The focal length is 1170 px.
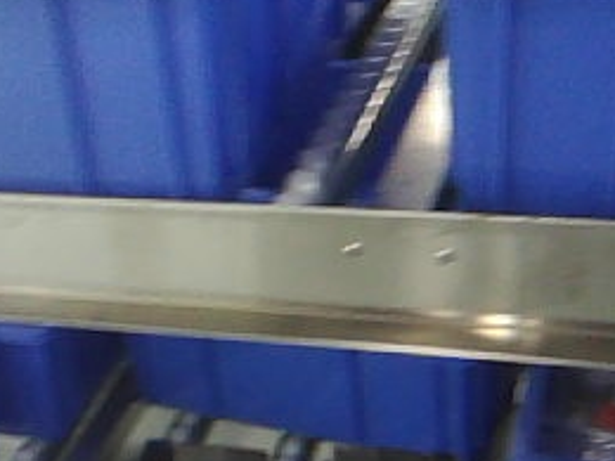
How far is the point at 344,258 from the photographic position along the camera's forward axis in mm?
731

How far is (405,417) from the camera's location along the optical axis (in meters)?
1.322

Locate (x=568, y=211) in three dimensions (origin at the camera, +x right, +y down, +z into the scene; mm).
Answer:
(157, -11, 713)

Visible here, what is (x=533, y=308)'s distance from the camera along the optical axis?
2.354ft

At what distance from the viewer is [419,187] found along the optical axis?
89.4cm

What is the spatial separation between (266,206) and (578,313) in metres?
0.204

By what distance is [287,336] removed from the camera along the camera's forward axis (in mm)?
811

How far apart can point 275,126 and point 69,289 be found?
18.5 centimetres

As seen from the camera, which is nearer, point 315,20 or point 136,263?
point 136,263

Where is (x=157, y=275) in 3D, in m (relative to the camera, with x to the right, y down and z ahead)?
(-0.103, 0.031, 0.798)

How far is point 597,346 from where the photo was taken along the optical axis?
72.2cm

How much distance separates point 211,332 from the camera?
83.4 centimetres

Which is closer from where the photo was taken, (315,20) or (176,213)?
(176,213)

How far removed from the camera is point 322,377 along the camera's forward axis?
4.379 feet

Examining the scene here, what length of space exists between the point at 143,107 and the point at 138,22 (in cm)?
5.3

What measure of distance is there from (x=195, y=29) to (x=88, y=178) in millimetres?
119

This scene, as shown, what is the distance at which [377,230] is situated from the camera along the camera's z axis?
2.314 ft

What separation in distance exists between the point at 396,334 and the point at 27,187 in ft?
0.843

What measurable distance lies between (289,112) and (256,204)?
14.5 cm

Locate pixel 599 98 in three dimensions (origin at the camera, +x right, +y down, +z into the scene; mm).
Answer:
(162, -73, 660)
